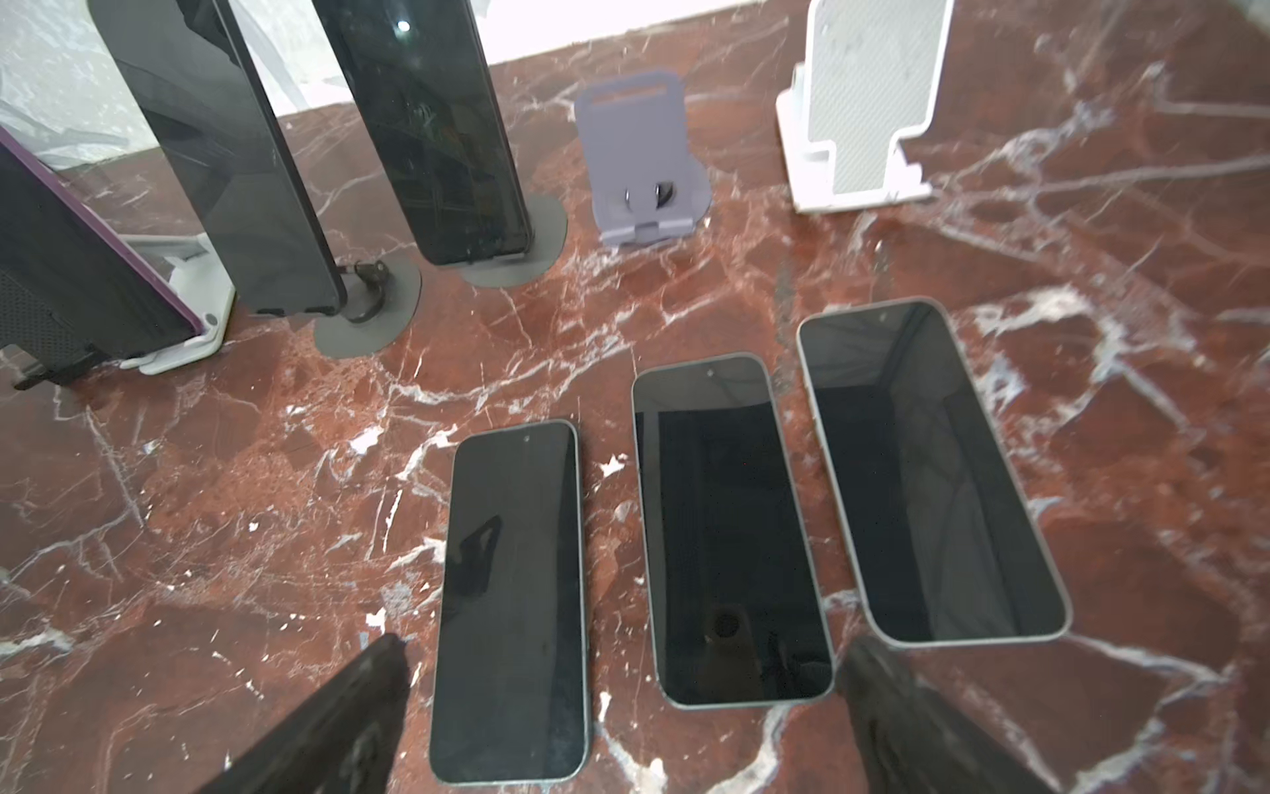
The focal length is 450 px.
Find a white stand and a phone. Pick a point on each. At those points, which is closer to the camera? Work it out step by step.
White stand: pixel (857, 103), depth ≈ 23.8 cm
Phone: pixel (734, 593), depth ≈ 19.5 cm
Depths: 19.5 < 23.8
Closer to the camera: phone
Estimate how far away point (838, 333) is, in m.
0.23
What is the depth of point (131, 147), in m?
0.56
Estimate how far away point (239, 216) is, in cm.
24.1
